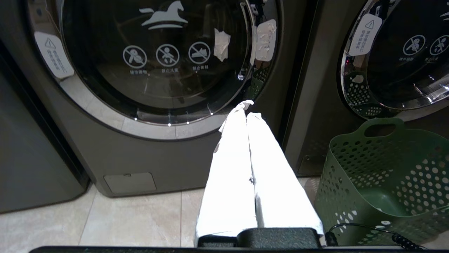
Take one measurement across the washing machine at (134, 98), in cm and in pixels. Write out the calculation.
Physical size ≈ 65.3 cm
Opposite edges: (40, 98), (284, 98)
Apparent size = 284 − 40 = 244 px
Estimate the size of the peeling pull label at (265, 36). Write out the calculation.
Physical size ≈ 9.6 cm
Opposite edges: (264, 61), (267, 20)
Apparent size = √((267 − 264)² + (61 − 20)²) = 41 px
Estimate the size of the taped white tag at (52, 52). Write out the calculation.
Physical size ≈ 9.6 cm
Opposite edges: (44, 33), (64, 77)
Apparent size = √((64 − 44)² + (77 − 33)²) = 48 px
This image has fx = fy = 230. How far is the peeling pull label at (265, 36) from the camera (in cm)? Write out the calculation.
Depth = focal length × physical size ÷ apparent size = 230 × 9.6 ÷ 41 = 53.9 cm
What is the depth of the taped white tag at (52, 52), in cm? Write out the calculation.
Depth = focal length × physical size ÷ apparent size = 230 × 9.6 ÷ 48 = 46.0 cm
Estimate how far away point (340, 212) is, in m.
0.65
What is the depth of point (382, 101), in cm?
69.6
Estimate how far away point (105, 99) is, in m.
0.58
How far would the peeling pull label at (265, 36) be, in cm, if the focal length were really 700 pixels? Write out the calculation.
Depth = focal length × physical size ÷ apparent size = 700 × 9.6 ÷ 41 = 163.9 cm
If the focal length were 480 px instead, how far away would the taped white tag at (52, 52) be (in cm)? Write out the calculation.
Depth = focal length × physical size ÷ apparent size = 480 × 9.6 ÷ 48 = 96.0 cm
